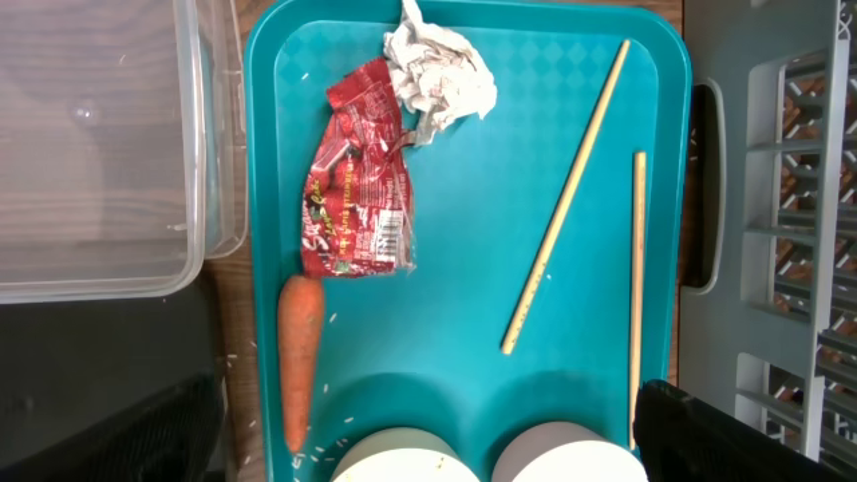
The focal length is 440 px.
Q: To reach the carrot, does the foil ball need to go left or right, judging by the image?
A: left
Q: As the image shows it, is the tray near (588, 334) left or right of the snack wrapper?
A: right
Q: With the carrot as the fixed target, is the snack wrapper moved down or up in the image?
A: down
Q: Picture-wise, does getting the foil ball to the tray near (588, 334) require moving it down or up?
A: down
